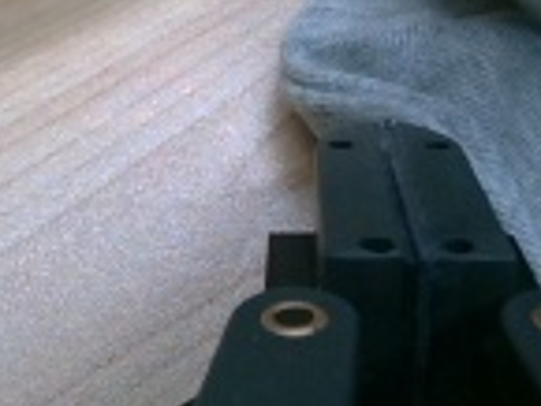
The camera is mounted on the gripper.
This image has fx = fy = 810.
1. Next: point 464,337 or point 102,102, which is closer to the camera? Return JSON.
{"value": "point 464,337"}
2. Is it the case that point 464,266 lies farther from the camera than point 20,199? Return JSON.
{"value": false}
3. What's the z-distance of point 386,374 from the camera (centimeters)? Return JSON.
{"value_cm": 6.5}
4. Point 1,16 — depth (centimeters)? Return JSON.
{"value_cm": 12.4}
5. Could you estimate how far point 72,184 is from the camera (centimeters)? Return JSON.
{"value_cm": 11.3}
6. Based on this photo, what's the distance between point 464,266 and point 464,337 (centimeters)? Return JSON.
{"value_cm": 0.6}
